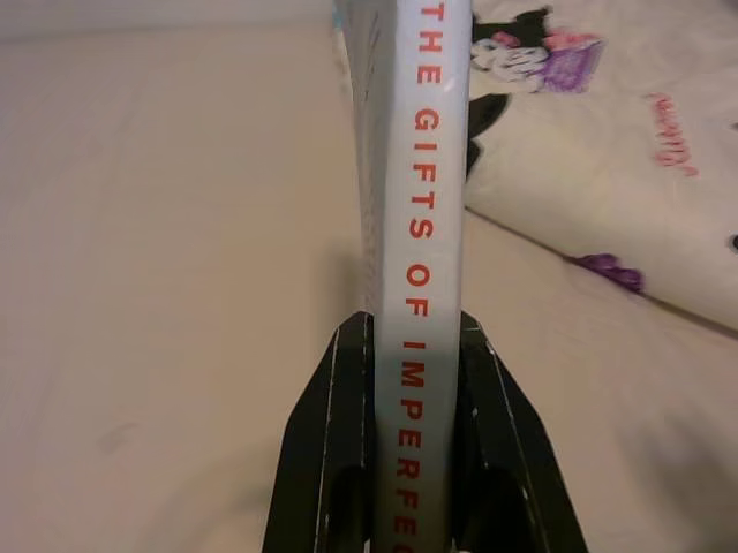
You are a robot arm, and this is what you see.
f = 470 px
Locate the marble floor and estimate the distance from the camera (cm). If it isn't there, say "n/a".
n/a
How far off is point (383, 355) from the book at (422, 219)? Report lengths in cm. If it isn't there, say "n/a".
2.1
